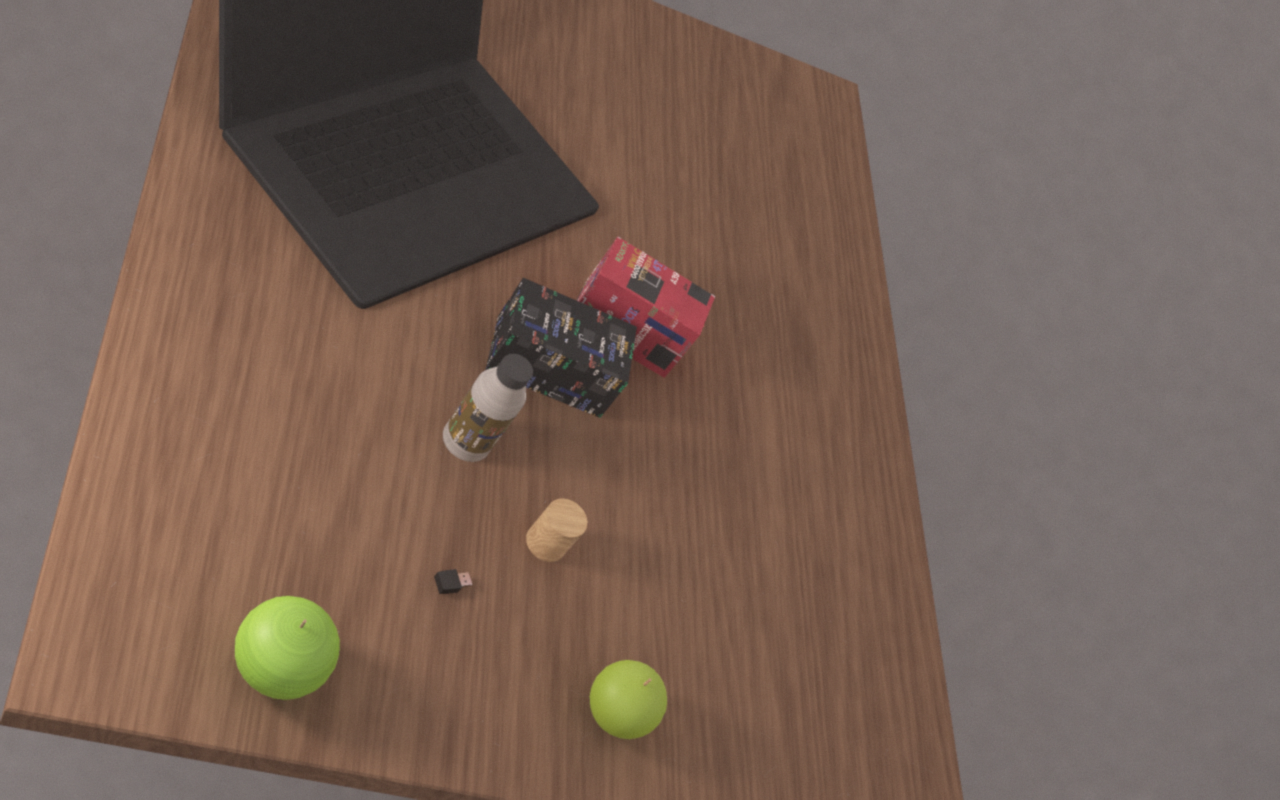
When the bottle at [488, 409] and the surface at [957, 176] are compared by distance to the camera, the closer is the bottle at [488, 409].
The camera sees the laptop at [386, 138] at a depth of 158 cm.
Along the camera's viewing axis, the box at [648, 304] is 152 cm out.
